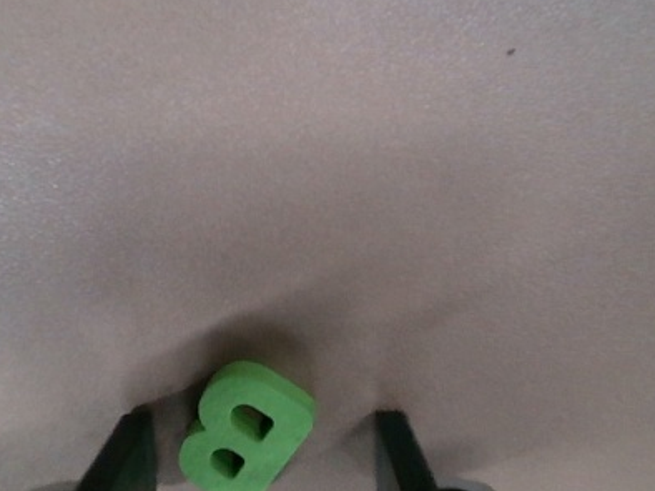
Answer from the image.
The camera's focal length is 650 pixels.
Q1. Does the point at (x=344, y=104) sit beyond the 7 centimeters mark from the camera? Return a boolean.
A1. true

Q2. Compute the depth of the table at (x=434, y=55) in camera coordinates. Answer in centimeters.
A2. 13.4 centimeters

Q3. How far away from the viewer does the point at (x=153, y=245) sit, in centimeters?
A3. 14.5 centimeters

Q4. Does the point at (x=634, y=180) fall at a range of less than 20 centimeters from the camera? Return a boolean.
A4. true

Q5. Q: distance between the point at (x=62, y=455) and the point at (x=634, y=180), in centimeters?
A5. 14.9 centimeters

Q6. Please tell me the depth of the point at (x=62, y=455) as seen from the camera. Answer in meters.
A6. 0.160 meters

